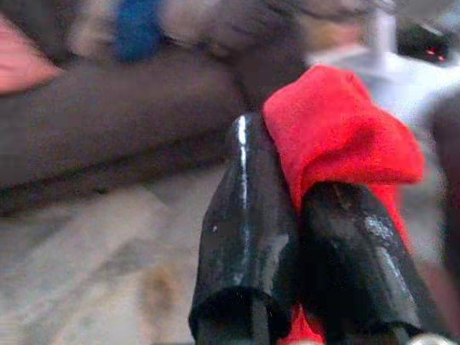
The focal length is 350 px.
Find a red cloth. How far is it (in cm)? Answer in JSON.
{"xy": [329, 131], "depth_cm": 6.2}
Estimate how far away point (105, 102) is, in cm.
97.9
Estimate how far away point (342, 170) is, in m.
0.062
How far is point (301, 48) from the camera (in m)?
0.914
